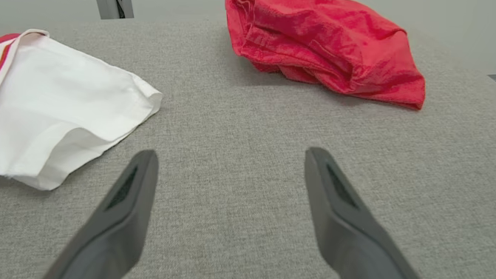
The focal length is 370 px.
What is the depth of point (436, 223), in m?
0.202
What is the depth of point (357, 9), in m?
0.347
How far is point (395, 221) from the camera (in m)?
0.204
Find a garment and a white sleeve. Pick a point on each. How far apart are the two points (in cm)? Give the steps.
Garment: at (310, 36), depth ~ 28.1 cm
White sleeve: at (73, 103), depth ~ 25.7 cm
Offset across the image ~ 18.0 cm
Depth offset = 28.1 - 25.7 = 2.4 cm
Total distance = sqrt(offset across the image**2 + depth offset**2) = sqrt(18.0**2 + 2.4**2) = 18.2 cm
